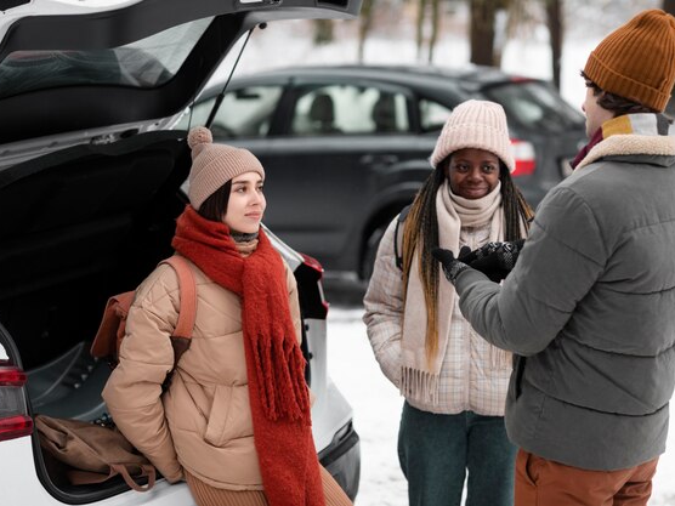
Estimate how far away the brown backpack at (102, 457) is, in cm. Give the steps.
Edge pixels: (34, 417), (154, 485)
Physical size ~ 36.0 cm
Size in pixels = sqrt((154 - 34)**2 + (485 - 417)**2) = 138 px
Focal length ~ 1110 px
Distance from the camera = focal length * physical size / size in pixels = 1110 * 36.0 / 138 = 289.6 cm
